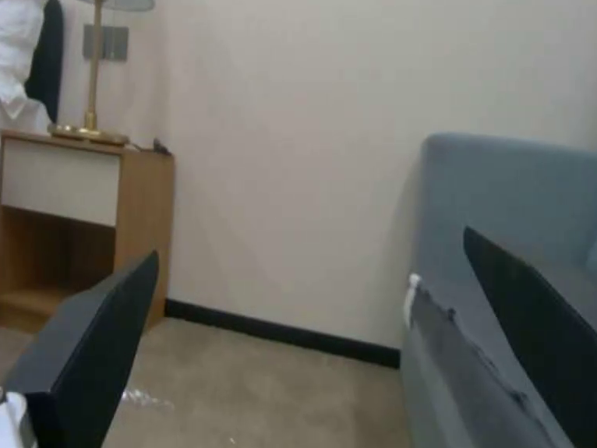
Give me the depth of the point at <216, 83>.
[A] 1.30 m
[B] 2.32 m
-> A
How far into the scene is the point at <549, 220>, counting from the camera?
[A] 1.01 m
[B] 2.07 m
-> A
Estimate depth: the point at <522, 29>.
[A] 2.54 m
[B] 1.16 m
[C] 5.57 m
-> B
Guess how far the point at <269, 299> is from the lens.
[A] 2.07 m
[B] 1.32 m
-> B
How far off is the point at <210, 35> from whoever took this picture?
[A] 2.58 m
[B] 1.29 m
-> B
Guess how far the point at <234, 164> is from the lens.
[A] 2.85 m
[B] 0.89 m
[C] 1.93 m
[D] 1.31 m
-> D
Tell me if the point at <247, 350> is beyond 0.5 m from the camera.
[A] No
[B] Yes
-> B
What's the length of the vector from the point at <269, 299> to the point at <549, 220>?
[A] 0.84 m
[B] 7.89 m
[C] 3.73 m
[D] 1.77 m
-> A
